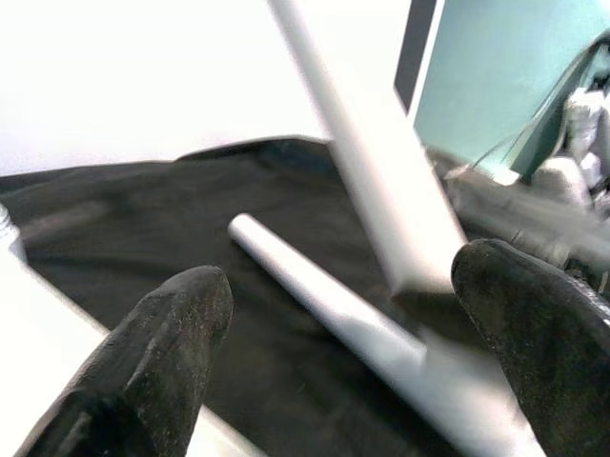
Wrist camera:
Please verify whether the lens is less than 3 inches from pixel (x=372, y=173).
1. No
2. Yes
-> 1.
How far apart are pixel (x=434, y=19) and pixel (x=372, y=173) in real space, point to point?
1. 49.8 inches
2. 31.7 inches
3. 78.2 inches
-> 2.
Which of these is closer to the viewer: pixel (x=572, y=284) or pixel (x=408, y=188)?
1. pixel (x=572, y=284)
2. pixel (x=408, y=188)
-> 1.
